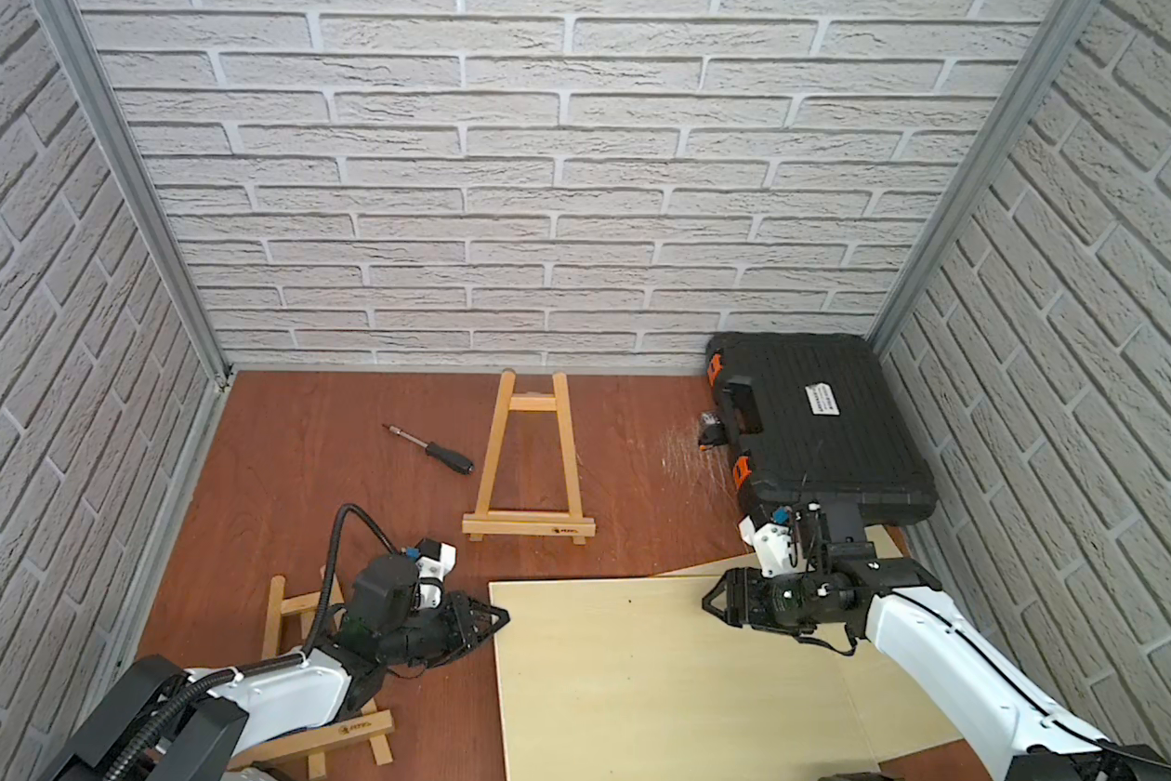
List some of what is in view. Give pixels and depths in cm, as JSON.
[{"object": "small black orange tool", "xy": [712, 433], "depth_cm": 113.1}, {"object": "black screwdriver", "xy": [455, 461], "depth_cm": 109.0}]
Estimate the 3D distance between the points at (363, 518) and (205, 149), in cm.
57.8
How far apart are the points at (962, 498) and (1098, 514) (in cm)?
23.5
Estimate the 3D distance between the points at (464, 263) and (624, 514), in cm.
47.9
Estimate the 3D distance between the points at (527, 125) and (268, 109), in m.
0.35
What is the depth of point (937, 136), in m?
0.94
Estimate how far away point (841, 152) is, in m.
0.96
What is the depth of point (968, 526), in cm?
98.1
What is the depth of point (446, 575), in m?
0.83
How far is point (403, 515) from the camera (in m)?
1.03
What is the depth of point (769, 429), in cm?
107.1
